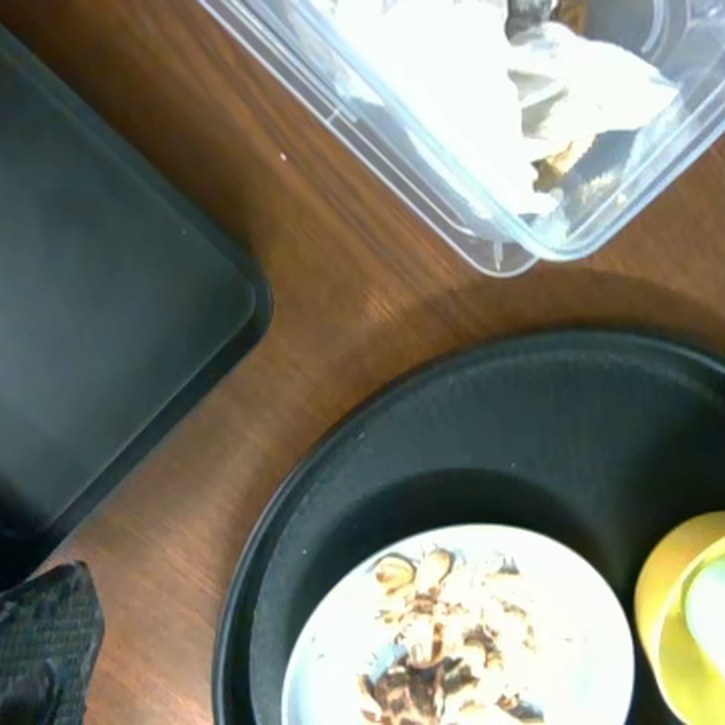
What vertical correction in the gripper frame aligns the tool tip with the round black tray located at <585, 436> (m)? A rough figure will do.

down 0.12

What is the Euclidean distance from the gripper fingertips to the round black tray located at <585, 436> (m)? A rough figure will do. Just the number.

0.27

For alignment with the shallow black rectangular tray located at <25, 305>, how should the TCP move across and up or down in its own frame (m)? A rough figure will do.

left 0.18 and down 0.03

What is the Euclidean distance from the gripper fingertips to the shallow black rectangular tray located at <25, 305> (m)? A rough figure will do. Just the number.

0.27

